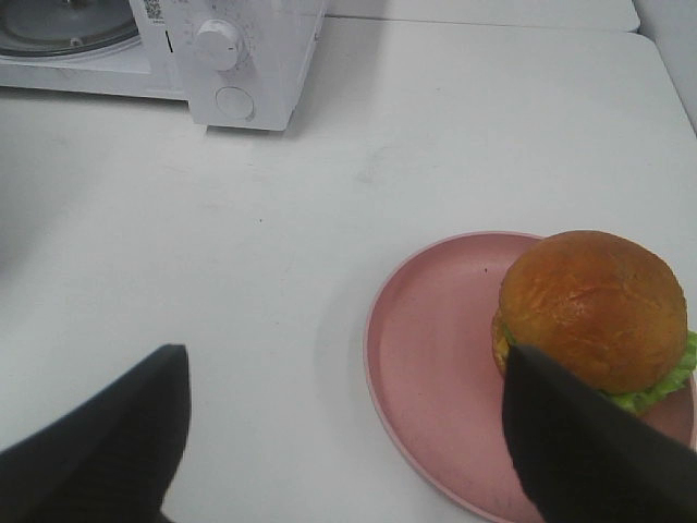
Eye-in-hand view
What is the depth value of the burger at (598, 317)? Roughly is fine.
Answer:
30 centimetres
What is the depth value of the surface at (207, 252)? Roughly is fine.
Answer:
45 centimetres
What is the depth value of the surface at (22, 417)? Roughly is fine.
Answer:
37 centimetres
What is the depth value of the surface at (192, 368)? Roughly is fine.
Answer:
39 centimetres
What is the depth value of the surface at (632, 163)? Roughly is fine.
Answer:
52 centimetres
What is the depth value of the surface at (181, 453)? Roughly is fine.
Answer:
11 centimetres
